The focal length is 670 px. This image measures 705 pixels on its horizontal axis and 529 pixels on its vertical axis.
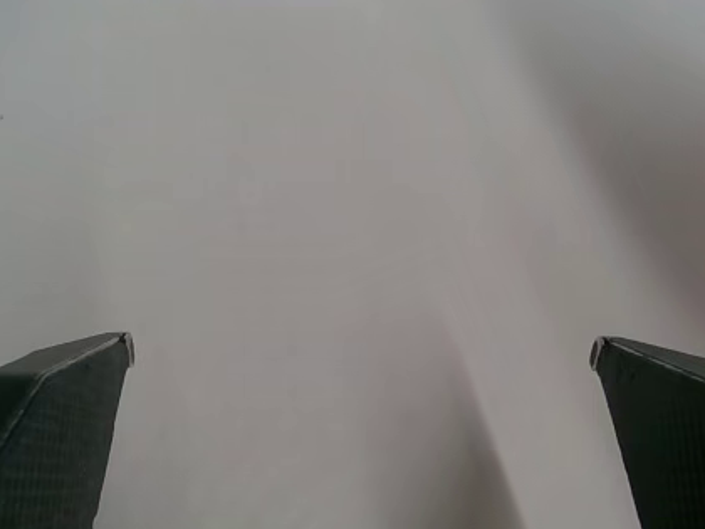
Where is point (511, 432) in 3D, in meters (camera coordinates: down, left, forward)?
(0.032, -0.031, 0.127)

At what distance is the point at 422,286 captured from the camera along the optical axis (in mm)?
146

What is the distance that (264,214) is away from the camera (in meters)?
0.15

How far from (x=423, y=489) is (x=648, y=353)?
0.05m

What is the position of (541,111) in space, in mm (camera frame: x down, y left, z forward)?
(-45, -55, 201)

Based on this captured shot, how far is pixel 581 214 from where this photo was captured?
6.97 inches

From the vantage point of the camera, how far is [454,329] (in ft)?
0.46

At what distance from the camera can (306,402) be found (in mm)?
120

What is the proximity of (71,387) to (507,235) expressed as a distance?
0.12m

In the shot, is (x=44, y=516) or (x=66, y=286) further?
(x=66, y=286)

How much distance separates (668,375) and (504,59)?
0.505ft

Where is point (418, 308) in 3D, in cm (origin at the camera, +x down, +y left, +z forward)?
(0.9, -1.4, 14.2)

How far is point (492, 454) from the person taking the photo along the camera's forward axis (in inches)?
4.85

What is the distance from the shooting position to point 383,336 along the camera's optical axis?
0.14m

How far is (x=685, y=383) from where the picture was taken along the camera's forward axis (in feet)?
0.25

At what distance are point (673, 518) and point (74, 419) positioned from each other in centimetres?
7.2

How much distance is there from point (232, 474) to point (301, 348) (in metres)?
0.03

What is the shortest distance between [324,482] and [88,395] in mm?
47

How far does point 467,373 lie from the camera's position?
0.13 metres

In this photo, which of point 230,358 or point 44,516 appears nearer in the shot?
point 44,516

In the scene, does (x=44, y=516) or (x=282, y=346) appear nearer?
(x=44, y=516)
